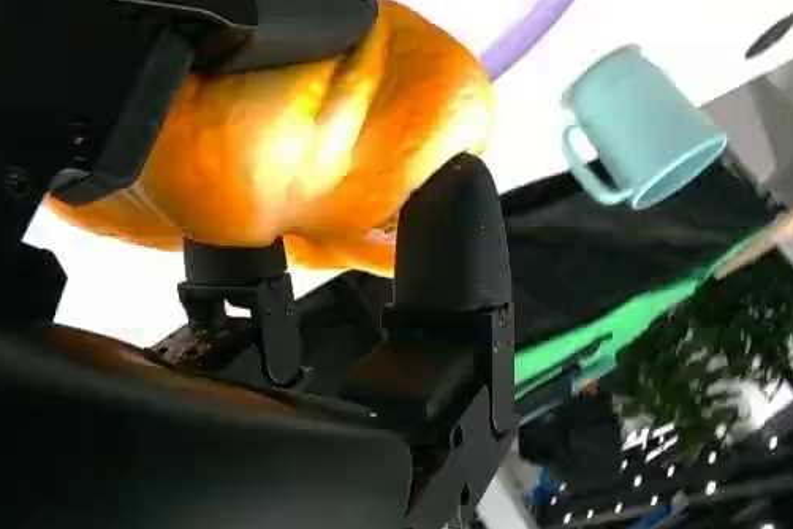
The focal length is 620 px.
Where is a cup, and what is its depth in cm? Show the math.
Location: (635, 129)
Edge pixels: (574, 81), (681, 188)
Apparent span = sqrt((681 - 574)^2 + (188 - 81)^2) = 151 px
Real span ≈ 11.2 cm
Distance from the camera = focal length * real span / apparent span = 620 * 11.2 / 151 = 46.0 cm
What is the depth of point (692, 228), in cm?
99.5
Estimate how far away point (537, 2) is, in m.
0.306
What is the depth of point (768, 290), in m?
3.652
